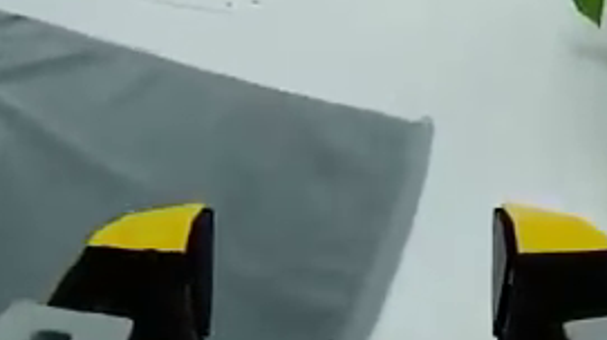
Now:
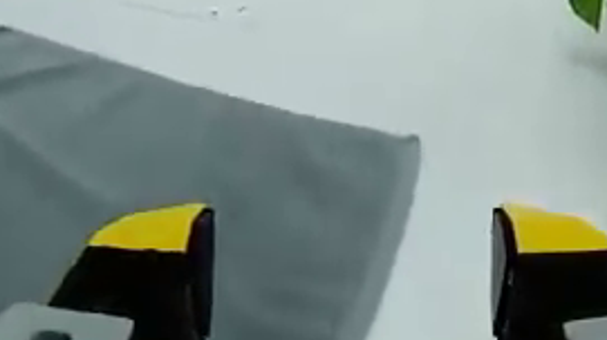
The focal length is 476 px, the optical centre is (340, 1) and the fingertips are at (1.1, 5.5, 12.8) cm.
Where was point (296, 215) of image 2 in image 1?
[312, 196]
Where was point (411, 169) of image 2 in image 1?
[423, 153]
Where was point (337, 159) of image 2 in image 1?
[351, 143]
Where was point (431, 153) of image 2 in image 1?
[439, 137]
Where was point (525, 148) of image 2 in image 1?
[528, 137]
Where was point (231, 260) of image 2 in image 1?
[247, 244]
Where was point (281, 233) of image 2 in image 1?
[297, 214]
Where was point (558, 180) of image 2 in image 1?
[560, 168]
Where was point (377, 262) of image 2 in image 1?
[389, 240]
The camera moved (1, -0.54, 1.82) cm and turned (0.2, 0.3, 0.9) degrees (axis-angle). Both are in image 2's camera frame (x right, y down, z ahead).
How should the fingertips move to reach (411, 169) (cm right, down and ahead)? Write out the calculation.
Same point in image 1: (423, 153)
Lens distortion: too large to triangulate
Estimated depth: about 30.7 cm
Right of the camera: about 4.9 cm
Down from the camera: about 11.5 cm
From the fingertips = (right, down, depth) - fingertips = (4.9, 11.5, 30.7) - (1.1, 5.5, 12.8) = (3.8, 6.0, 17.9) cm
Between the fingers? no
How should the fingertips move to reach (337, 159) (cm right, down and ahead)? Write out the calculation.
Same point in image 1: (351, 143)
Lens distortion: small
With the camera's turn undone = (351, 143) rotated by (-0.2, -0.3, -0.9) degrees = (351, 145)
Disparity in x = 351 - 337 = 14 px
Pixels from centre = 351 - 340 = 11 px
Depth = (focal length * move right - pixels from centre * move ahead) / disparity = (476 * 1 - 11 * 1.82) / 14 = (476 - 20.02) / 14 = 455.98 / 14 = 32.6 cm
Right of the camera: about -0.3 cm
Down from the camera: about 11.3 cm
From the fingertips = (right, down, depth) - fingertips = (-0.3, 11.3, 32.6) - (1.1, 5.5, 12.8) = (-1.4, 5.8, 19.8) cm
Between the fingers? no
